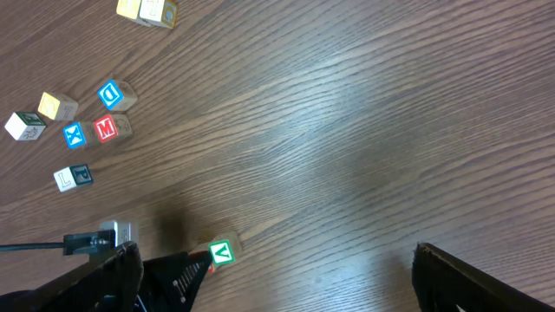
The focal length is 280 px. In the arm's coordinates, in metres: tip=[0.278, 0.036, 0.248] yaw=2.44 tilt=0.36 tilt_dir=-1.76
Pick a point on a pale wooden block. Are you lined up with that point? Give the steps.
Pale wooden block: at (74, 177)
Going straight down, the gripper lands at: (314, 159)
Gap right in the picture ≈ -0.333 m
Gap up in the picture ≈ -0.032 m
Picture right, in the arm's axes = (cos(yaw), sin(yaw)) = (cos(2.44), sin(2.44)) = (-0.764, 0.645)
Picture up, in the arm's axes = (-sin(yaw), cos(yaw)) = (-0.645, -0.764)
Move = gap right × picture right + gap up × picture up = -0.333 × (-0.764, 0.645) + (-0.032) × (-0.645, -0.764) = (0.275, -0.190) m
Target = tip + move = (0.278, 0.036) + (0.275, -0.190) = (0.553, -0.154) m
Distance to move = √(0.275² + (-0.190)²) = 0.334 m
Lined up (within 0.02 m)? 0.334 ≥ 0.02, so no
